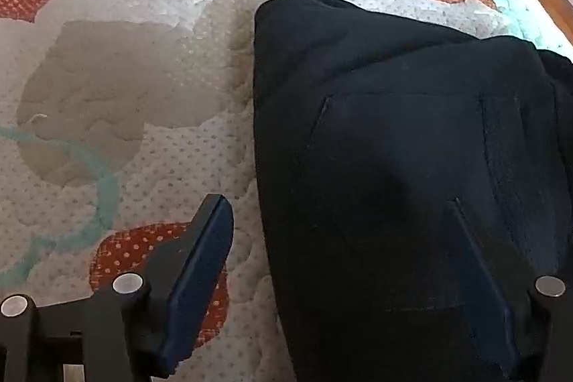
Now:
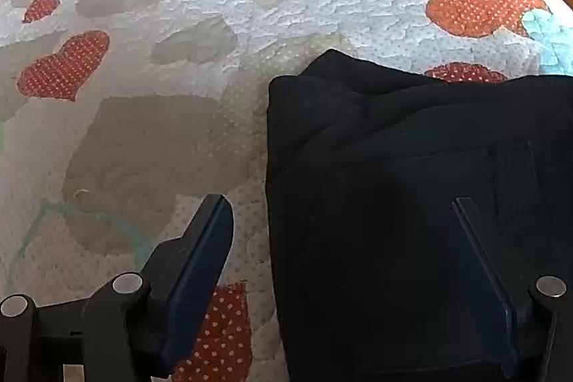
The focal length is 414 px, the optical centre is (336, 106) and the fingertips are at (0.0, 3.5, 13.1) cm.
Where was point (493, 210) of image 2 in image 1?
[484, 155]
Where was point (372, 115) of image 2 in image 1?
[366, 48]
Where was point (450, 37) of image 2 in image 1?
out of view
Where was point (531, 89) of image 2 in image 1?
[516, 47]
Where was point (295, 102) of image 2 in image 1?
[284, 27]
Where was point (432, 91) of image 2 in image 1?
[425, 32]
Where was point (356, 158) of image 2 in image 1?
[350, 88]
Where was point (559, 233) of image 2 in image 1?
[539, 185]
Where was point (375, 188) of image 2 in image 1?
[370, 123]
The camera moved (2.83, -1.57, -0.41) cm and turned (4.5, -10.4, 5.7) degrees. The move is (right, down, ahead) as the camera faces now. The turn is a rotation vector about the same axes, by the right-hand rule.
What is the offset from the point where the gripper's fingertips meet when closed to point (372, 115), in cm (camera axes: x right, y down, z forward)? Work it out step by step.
In image 1: (366, 48)
Lens distortion: small
Corrected for the turn = (366, 48) rotated by (-4.5, 10.4, -5.7) degrees = (438, 73)
Disparity in x = 438 − 372 = 66 px
Pixels from centre = 438 − 336 = 102 px
Depth = (focal length × move right − pixels from centre × move ahead) ÷ disparity = (414 × 2.83 − 102 × (-0.41)) ÷ 66 = (1171.62 − (-41.82)) ÷ 66 = 1213.44 ÷ 66 = 18.4 cm
Right of the camera = (x − centre x) × depth ÷ focal length = (372 − 336) × 18.4 ÷ 414 = 1.6 cm
Down from the camera = (y − centre y) × depth ÷ focal length = (115 − 106) × 18.4 ÷ 414 = 0.4 cm
From the fingertips = (right, down, depth) − fingertips = (1.6, 0.4, 18.4) − (0.0, 3.5, 13.1) = (1.6, -3.1, 5.3) cm
Between the fingers? no
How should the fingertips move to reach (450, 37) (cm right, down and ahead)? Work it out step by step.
In image 1: out of view, so can't triangulate
Estimated depth ≈ 28.2 cm
Right of the camera ≈ 8.0 cm
Down from the camera ≈ -4.9 cm
From the fingertips = (right, down, depth) − fingertips = (8.0, -4.9, 28.2) − (0.0, 3.5, 13.1) = (8.0, -8.4, 15.1) cm
Between the fingers? no
